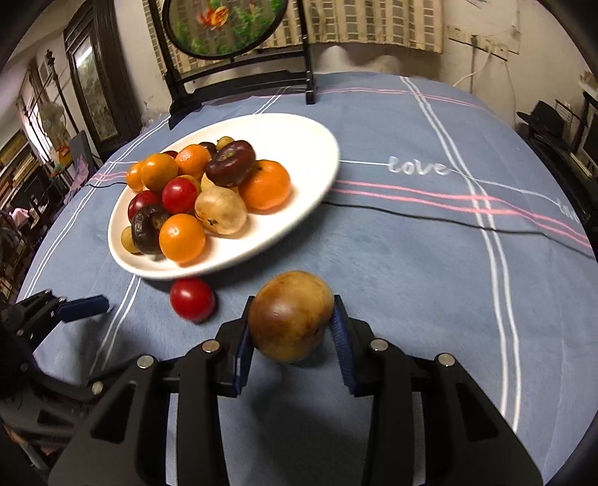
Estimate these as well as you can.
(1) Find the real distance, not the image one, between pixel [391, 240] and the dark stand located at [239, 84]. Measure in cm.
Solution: 49.7
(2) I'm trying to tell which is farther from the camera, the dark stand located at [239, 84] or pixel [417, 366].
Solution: dark stand located at [239, 84]
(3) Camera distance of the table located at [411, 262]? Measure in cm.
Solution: 14.8
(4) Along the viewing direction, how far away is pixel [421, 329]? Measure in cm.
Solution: 11.8
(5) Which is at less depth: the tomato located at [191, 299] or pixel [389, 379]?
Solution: pixel [389, 379]
